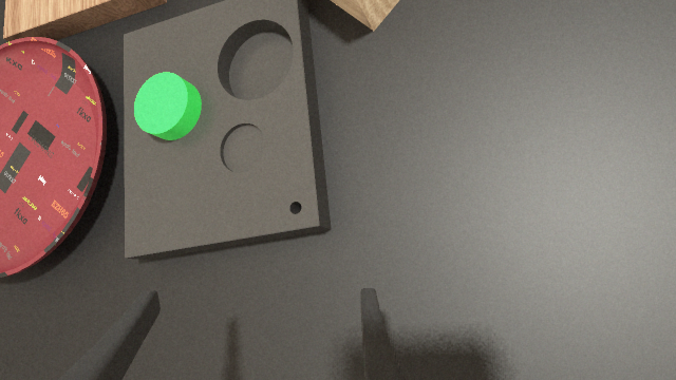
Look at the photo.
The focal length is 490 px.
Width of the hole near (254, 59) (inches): 2.0
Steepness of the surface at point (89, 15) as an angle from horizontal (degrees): 90
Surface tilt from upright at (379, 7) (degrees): 0
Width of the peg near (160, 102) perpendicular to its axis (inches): 1.5
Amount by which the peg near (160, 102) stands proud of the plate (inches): 0.5
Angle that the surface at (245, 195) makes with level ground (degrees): 0
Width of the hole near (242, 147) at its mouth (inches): 1.2
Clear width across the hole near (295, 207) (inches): 0.3
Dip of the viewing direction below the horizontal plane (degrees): 68
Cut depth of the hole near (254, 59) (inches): 0.5
